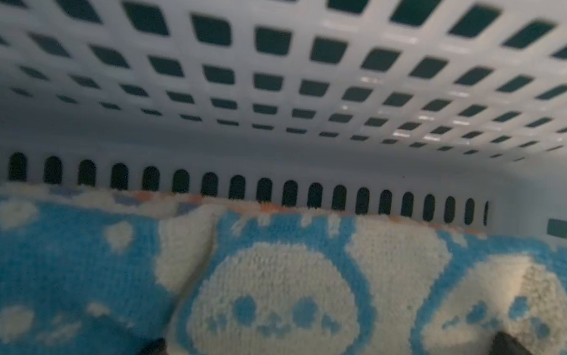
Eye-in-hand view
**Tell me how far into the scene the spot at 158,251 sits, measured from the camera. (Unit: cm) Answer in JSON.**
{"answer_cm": 9.2}

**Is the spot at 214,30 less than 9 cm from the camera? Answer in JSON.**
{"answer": true}

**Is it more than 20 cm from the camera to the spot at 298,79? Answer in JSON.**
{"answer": false}

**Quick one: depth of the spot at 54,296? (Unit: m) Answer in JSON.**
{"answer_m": 0.090}

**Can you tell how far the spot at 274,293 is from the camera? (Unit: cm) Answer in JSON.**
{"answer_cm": 9.0}

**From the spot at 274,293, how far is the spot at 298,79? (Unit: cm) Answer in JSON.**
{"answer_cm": 5.4}

